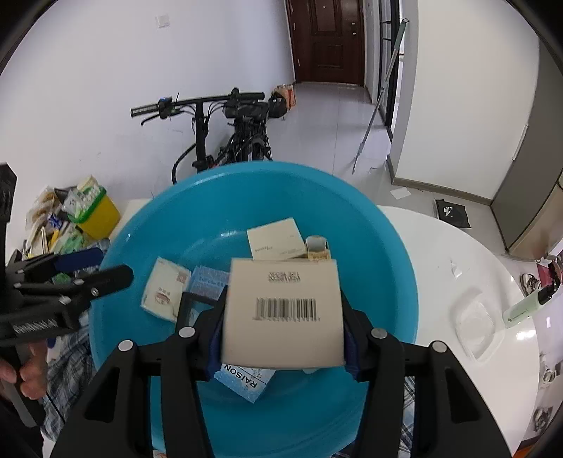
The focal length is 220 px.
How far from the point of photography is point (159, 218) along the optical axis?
26.4 cm

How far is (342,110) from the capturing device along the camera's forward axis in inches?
88.10

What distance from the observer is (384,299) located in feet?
0.546

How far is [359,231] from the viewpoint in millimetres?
213

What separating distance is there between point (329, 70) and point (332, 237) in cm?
388.0

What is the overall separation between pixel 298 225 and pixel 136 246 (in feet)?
0.721

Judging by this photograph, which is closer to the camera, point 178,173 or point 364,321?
point 364,321

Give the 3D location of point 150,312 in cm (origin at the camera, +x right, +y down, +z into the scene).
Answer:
(-16.6, 9.8, 22.7)

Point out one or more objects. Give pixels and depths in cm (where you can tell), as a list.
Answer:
- white table (457, 254): 26.0 cm
- tissue pack (163, 292): 23.8 cm
- clear plastic tub (474, 323)
- basin (246, 190): 28.8 cm
- beige barcode box (281, 282): 9.0 cm
- green bottle (528, 306)

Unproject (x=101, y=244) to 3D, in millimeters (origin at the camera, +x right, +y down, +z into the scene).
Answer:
(-353, 17, 319)

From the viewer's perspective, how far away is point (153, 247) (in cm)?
26.2

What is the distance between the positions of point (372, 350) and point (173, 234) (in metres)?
0.286

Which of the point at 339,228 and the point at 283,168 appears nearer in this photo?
the point at 339,228

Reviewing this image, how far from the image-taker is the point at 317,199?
254 millimetres

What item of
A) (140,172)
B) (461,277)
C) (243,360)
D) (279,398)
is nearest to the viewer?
(243,360)

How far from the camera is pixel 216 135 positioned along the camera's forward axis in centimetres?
136.2

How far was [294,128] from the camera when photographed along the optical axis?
202.6 cm

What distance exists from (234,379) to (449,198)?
1.744 meters
